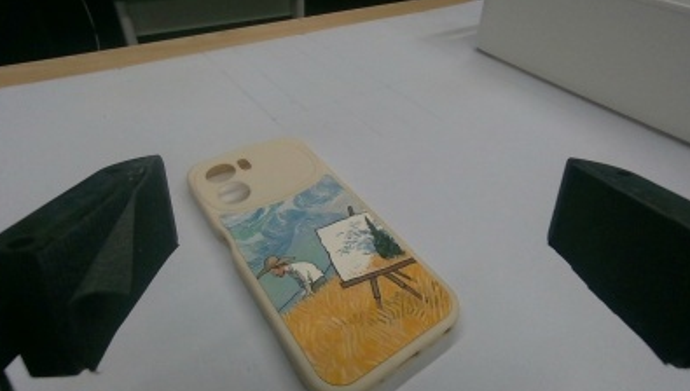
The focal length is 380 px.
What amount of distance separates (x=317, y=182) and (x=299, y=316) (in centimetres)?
11.4

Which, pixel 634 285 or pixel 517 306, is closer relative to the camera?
pixel 634 285

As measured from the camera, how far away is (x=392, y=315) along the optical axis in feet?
0.71

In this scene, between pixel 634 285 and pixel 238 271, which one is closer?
pixel 634 285

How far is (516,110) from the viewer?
1.359ft

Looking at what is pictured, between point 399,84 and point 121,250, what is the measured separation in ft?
1.38

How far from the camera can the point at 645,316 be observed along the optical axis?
73mm

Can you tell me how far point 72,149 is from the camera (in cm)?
29.6

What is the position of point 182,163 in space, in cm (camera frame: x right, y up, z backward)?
(-13.8, 2.8, -32.2)

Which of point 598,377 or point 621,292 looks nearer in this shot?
point 621,292

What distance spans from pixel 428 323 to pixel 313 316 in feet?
0.21

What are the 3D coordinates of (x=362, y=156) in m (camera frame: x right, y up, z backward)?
(0.016, 0.036, -0.347)

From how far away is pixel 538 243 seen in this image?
0.937 ft

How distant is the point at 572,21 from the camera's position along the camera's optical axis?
1.364 feet

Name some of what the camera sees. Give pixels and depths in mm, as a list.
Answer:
- phone case (324,273): 234 mm

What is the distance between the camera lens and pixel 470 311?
0.24 m

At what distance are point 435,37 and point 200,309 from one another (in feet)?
1.62

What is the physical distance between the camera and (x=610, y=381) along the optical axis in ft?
0.67
